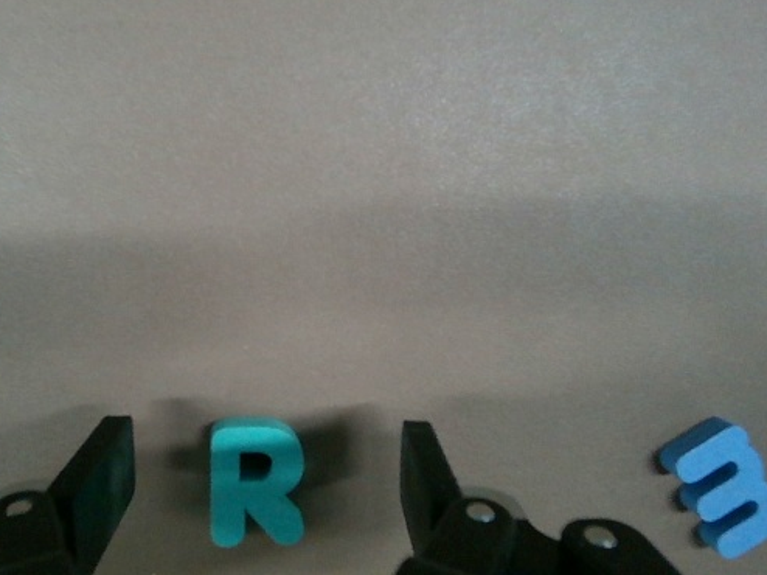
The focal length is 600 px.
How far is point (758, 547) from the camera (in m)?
0.186
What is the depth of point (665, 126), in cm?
17.5
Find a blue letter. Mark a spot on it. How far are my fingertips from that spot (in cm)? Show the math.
Where the fingertips would meet: at (266, 461), depth: about 16.4 cm
Blue letter: at (242, 491), depth: about 16.4 cm
Forward = object depth - fingertip depth = 16.4 - 16.4 = 0.0 cm
Right of the fingertips: about -0.6 cm
Down from the fingertips: about 0.8 cm
Straight-line distance = sqrt(forward^2 + right^2 + down^2) = sqrt(0.0^2 + (-0.6)^2 + 0.8^2) = 1.0 cm
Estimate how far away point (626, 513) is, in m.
0.182
